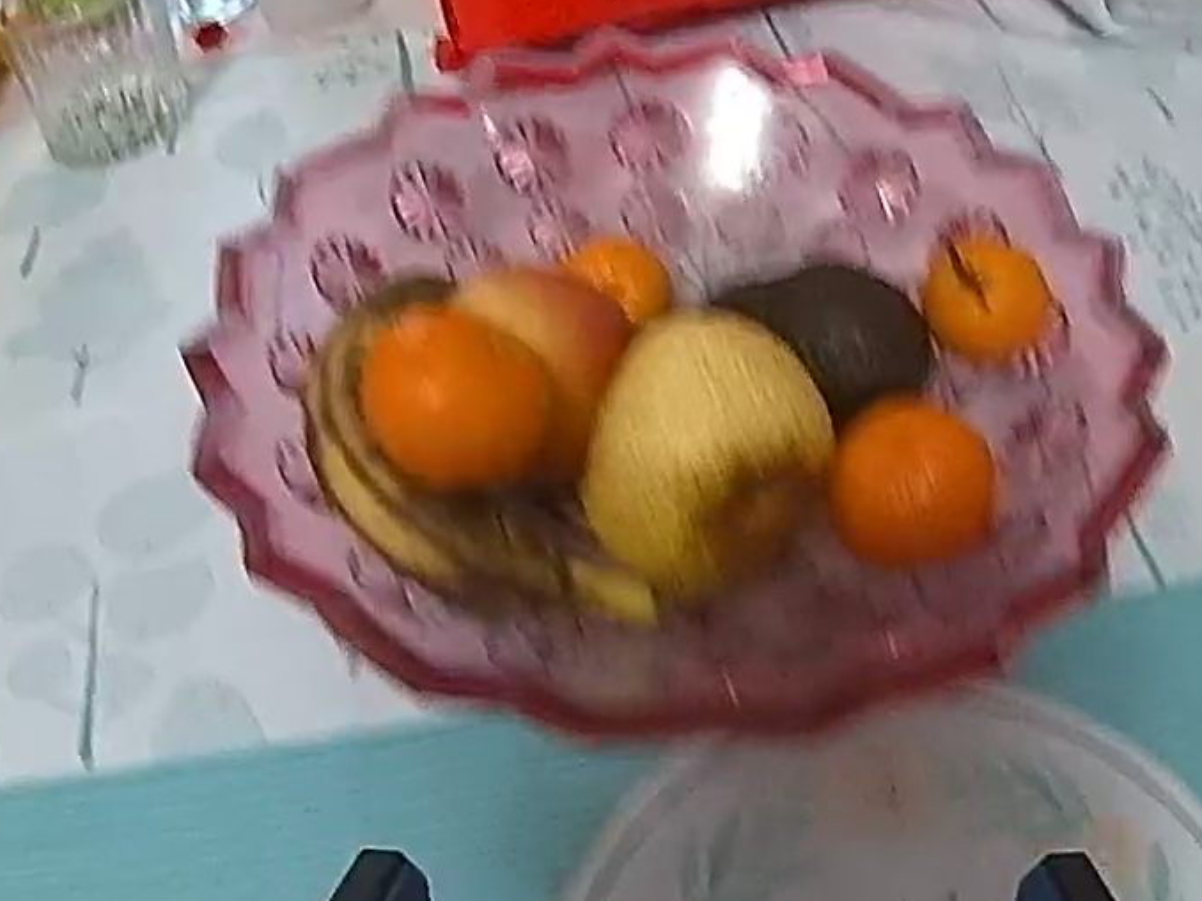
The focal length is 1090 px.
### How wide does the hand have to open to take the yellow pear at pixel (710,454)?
About 6.1 cm, judging by the image.

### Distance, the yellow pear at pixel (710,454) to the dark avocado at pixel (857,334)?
approx 7.3 cm

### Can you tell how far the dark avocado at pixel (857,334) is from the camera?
Close to 30.5 cm.

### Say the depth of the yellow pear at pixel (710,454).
About 26.3 cm.

